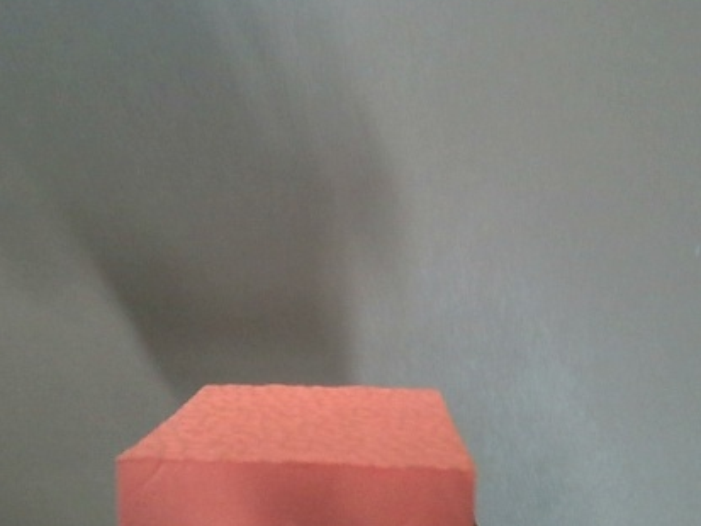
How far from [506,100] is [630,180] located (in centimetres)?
5.1

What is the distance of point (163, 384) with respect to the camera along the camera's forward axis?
23.3 cm

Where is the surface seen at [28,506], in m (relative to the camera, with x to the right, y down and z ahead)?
(-0.119, 0.090, 0.240)

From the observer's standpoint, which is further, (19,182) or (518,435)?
(518,435)

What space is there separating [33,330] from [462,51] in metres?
0.173

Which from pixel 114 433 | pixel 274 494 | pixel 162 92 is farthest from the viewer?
pixel 114 433

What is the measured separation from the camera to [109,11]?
20.9 centimetres

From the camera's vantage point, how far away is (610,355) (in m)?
0.236

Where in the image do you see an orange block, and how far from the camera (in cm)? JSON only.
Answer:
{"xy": [292, 520], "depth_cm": 10.4}

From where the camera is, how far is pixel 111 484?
0.239 meters

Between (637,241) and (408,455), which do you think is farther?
(637,241)

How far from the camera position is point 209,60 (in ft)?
0.698

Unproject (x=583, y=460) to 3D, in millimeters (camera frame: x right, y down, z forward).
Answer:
(87, 74, 243)

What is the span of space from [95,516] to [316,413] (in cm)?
15.2

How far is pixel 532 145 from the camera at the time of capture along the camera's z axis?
0.221 metres

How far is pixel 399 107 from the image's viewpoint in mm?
217

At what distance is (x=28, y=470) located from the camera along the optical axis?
237mm

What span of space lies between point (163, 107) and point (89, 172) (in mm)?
33
